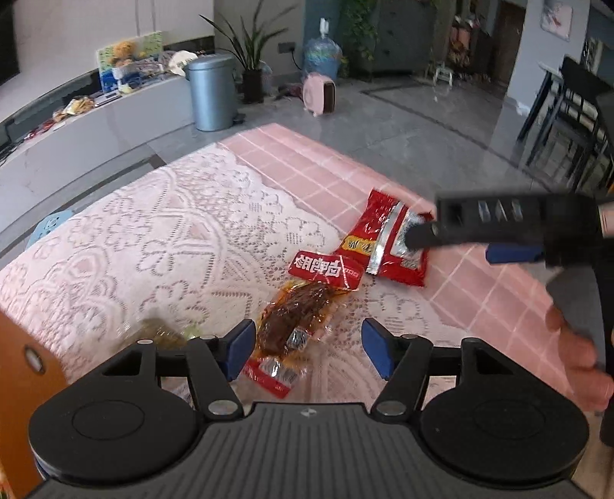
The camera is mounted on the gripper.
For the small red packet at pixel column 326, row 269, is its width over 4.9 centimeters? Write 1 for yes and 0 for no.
0
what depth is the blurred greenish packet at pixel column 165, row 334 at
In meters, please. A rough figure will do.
0.18 meters.
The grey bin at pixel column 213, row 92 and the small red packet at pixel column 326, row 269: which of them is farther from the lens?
The grey bin.
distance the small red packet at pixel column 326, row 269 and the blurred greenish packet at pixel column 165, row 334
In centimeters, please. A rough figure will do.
15 centimeters.
